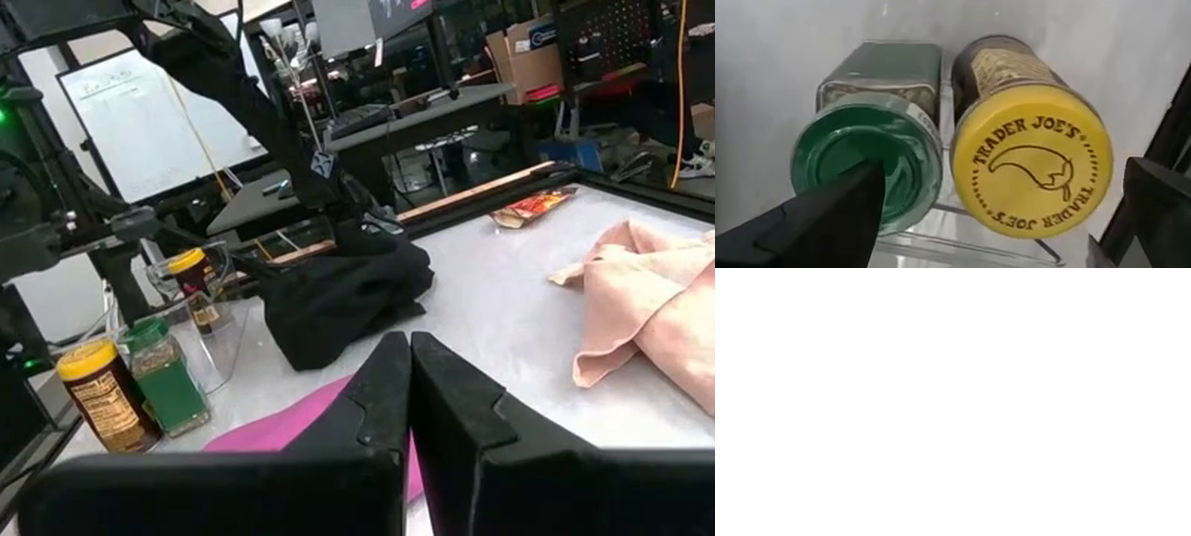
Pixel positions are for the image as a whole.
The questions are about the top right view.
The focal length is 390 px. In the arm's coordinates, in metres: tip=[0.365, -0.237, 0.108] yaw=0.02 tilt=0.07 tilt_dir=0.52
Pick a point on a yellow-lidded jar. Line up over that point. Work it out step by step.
Yellow-lidded jar: at (1029, 157)
Spot straight below the gripper: (1007, 167)
Error right in the picture: about 0.007 m
Error up in the picture: about 0.003 m
Picture right, in the arm's axes = (cos(yaw), sin(yaw)) = (cos(0.02), sin(0.02)) = (1.000, 0.020)
Picture up, in the arm's axes = (-sin(yaw), cos(yaw)) = (-0.020, 1.000)
Move = error right * picture right + error up * picture up = 0.007 * (1.000, 0.020) + 0.003 * (-0.020, 1.000) = (0.007, 0.003) m
Goal = tip + move = (0.365, -0.237) + (0.007, 0.003) = (0.372, -0.234) m
Distance to move = sqrt(0.007^2 + 0.003^2) = 0.008 m
Lined up already (within 0.02 m)? 0.008 < 0.02, so yes
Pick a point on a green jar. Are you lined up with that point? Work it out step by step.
Green jar: at (870, 135)
Spot straight below the gripper: (1007, 167)
Error right in the picture: about -0.039 m
Error up in the picture: about 0.012 m
Picture right, in the arm's axes = (cos(yaw), sin(yaw)) = (cos(0.02), sin(0.02)) = (1.000, 0.020)
Picture up, in the arm's axes = (-sin(yaw), cos(yaw)) = (-0.020, 1.000)
Move = error right * picture right + error up * picture up = -0.039 * (1.000, 0.020) + 0.012 * (-0.020, 1.000) = (-0.039, 0.011) m
Goal = tip + move = (0.365, -0.237) + (-0.039, 0.011) = (0.326, -0.226) m
Distance to move = sqrt((-0.039)^2 + 0.011^2) = 0.041 m
Lined up (within 0.02 m)? 0.041 >= 0.02, so no
